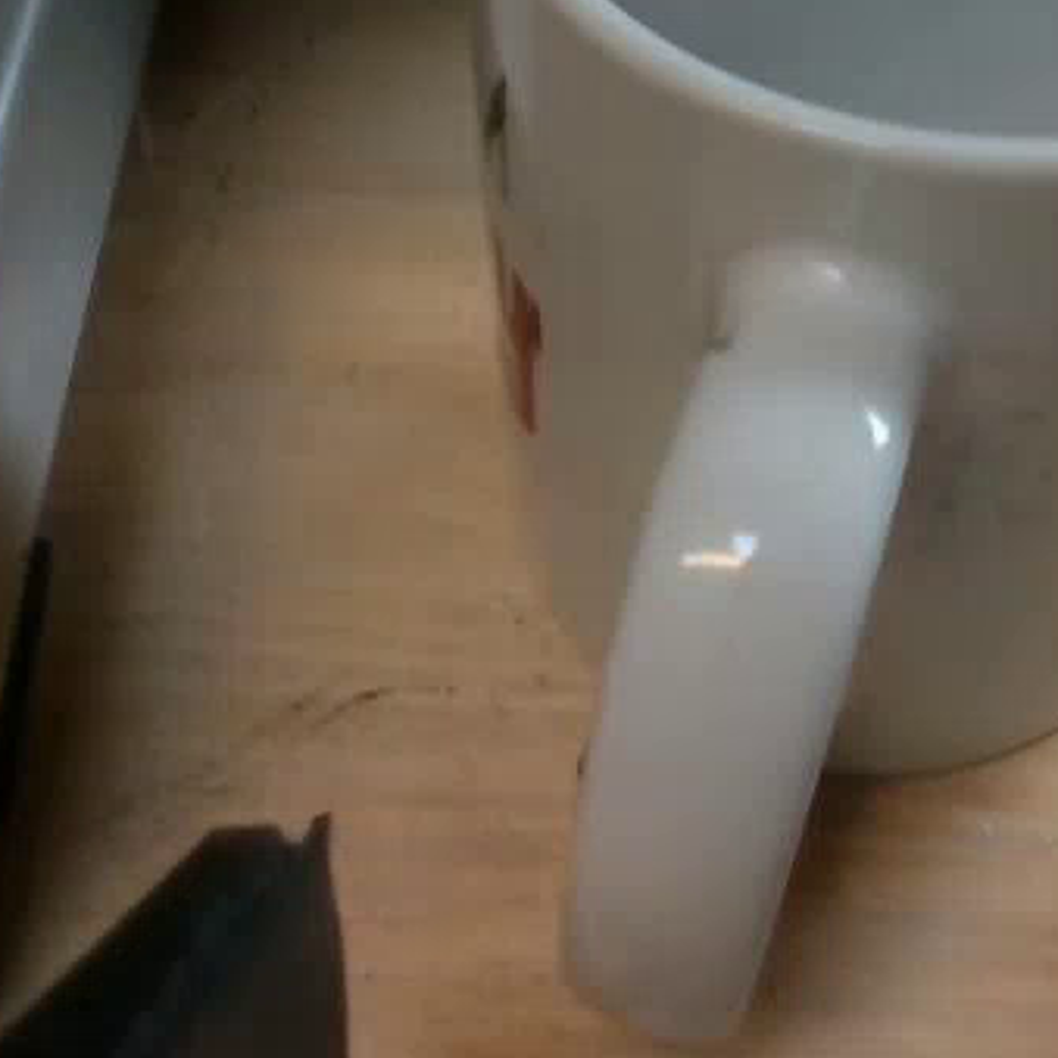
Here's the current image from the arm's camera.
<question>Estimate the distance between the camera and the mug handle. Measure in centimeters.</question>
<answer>13.0</answer>
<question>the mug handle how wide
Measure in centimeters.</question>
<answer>1.6</answer>
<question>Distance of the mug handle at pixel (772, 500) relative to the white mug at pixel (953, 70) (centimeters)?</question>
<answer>10.1</answer>
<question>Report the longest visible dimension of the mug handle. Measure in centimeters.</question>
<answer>6.0</answer>
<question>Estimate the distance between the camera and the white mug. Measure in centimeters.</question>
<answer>21.6</answer>
